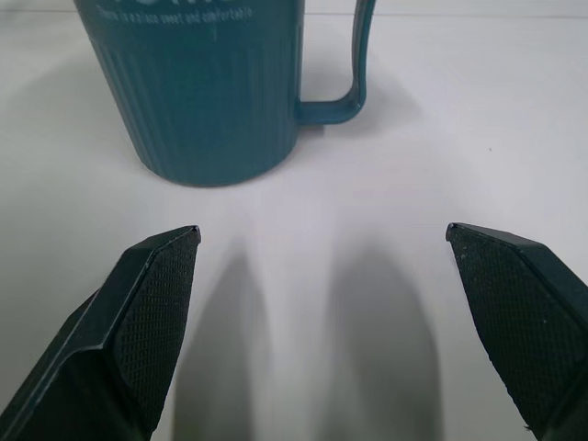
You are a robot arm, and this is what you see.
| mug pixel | column 212, row 86 |
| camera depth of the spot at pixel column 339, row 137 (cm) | 17 |
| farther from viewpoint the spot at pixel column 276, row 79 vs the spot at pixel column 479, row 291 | spot at pixel column 276, row 79 |
